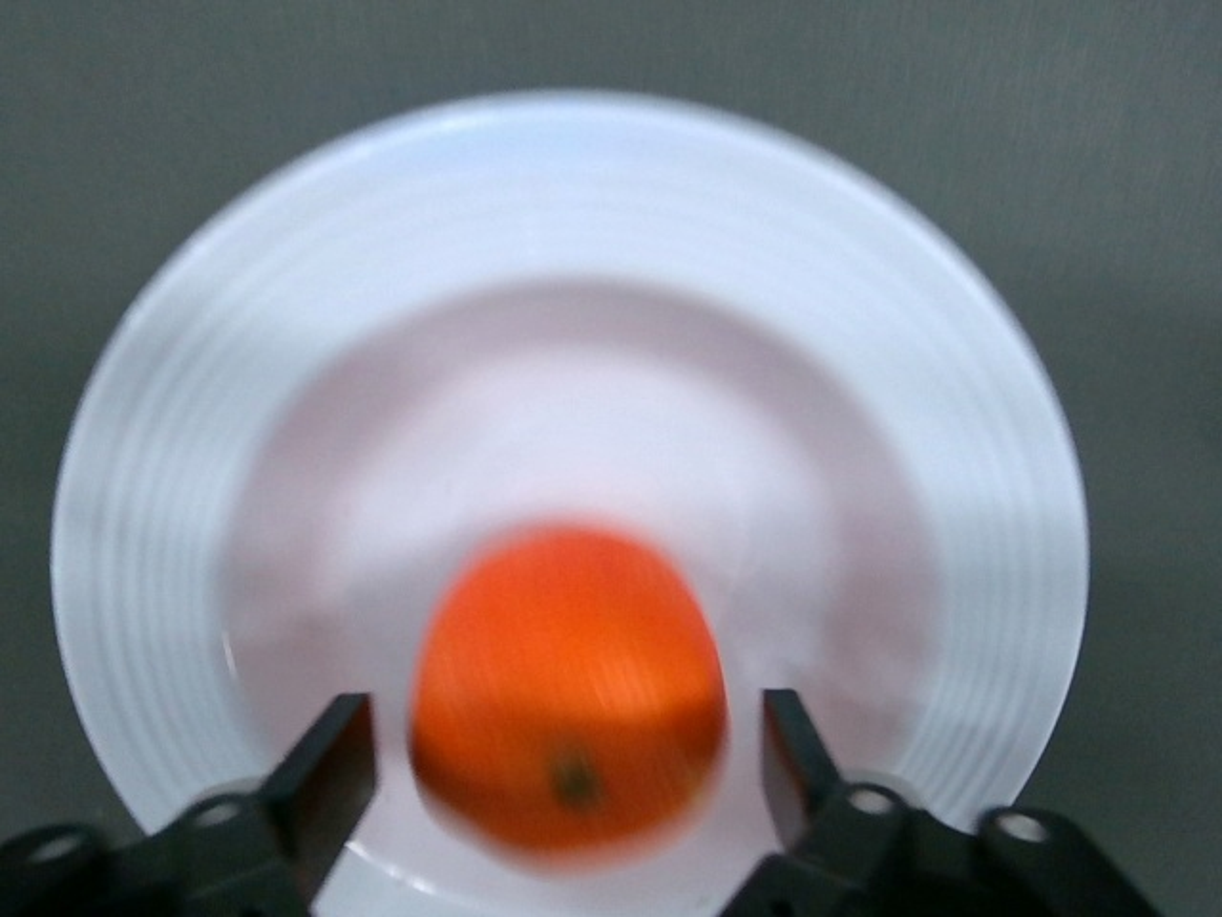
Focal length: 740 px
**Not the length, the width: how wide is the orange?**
Approximately 6.1 centimeters.

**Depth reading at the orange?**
Approximately 13.6 centimeters.

